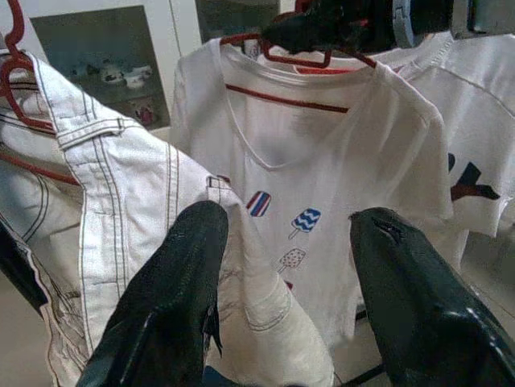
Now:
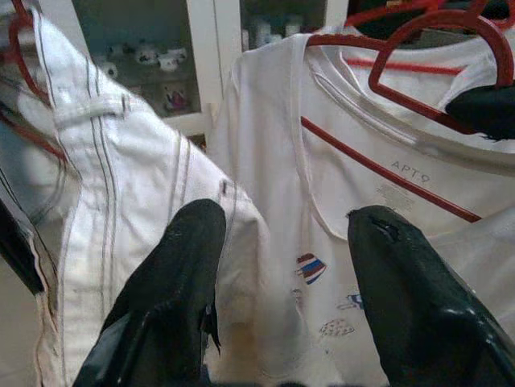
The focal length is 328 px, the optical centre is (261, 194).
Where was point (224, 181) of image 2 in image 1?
[210, 176]
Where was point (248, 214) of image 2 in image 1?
[231, 199]
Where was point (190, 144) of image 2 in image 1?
[177, 150]
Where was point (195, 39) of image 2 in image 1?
[158, 55]
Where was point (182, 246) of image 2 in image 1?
on the gripper
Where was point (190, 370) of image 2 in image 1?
on the gripper
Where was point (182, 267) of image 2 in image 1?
on the gripper
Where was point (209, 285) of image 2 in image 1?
on the gripper
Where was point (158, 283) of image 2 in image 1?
on the gripper
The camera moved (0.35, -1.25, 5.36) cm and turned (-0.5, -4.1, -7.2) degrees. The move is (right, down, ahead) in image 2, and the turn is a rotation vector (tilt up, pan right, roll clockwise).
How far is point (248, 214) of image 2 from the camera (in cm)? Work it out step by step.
Same point in image 1: (231, 199)
Lens distortion: small
With the camera's turn undone = (231, 199) rotated by (0.5, 4.1, 7.2) degrees = (254, 194)
Disparity in y = 194 - 214 = -20 px
Pixels from centre = 194 - 194 = 0 px
Depth = (focal length × move down - pixels from centre × move ahead) / disparity = (328 × (-1.25) - 0 × 5.36) / (-20) = (-410 - 0) / (-20) = -410 / (-20) = 20.5 cm
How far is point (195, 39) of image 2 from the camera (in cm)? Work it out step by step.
Same point in image 1: (158, 55)
Lens distortion: small
With the camera's turn undone = (158, 55) rotated by (0.5, 4.1, 7.2) degrees = (201, 44)
Disparity in x = 201 - 195 = 6 px, too small to triangulate
Estimated depth ≈ 81.7 cm
